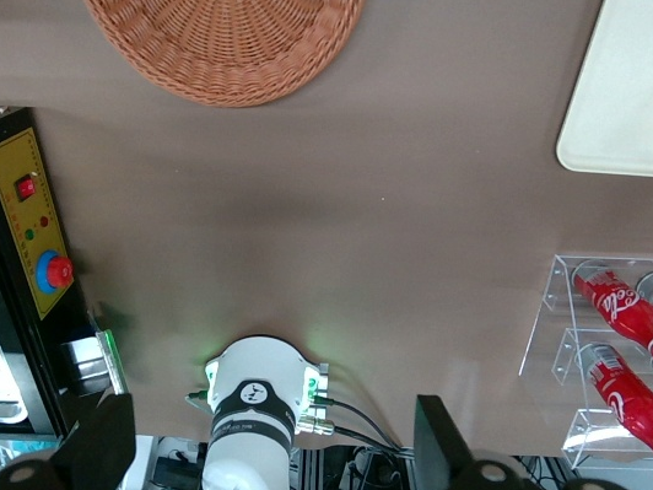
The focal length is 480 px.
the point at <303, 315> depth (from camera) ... 73.8 cm
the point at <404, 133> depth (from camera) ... 59.7 cm
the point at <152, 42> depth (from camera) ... 52.1 cm
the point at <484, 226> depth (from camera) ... 66.0 cm
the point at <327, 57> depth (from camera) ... 50.4 cm
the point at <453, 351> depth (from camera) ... 77.1 cm
